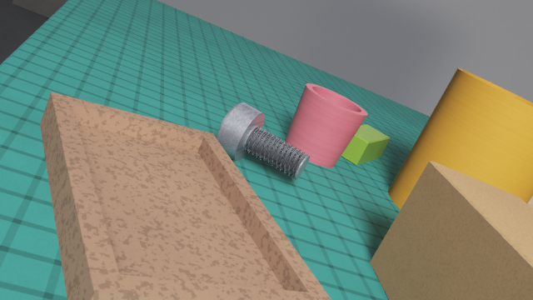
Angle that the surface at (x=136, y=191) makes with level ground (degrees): 0°
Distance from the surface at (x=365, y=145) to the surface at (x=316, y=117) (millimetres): 62 millimeters
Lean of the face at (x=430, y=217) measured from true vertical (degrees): 0°
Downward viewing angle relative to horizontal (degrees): 17°
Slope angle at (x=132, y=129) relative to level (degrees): 90°
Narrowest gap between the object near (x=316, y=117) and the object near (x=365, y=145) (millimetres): 14 millimeters
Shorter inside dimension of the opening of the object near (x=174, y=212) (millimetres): 64 millimeters
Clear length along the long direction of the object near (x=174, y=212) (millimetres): 113 millimeters
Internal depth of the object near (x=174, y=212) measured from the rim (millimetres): 8 millimeters
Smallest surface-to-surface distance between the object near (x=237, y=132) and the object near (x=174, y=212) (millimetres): 13 millimeters
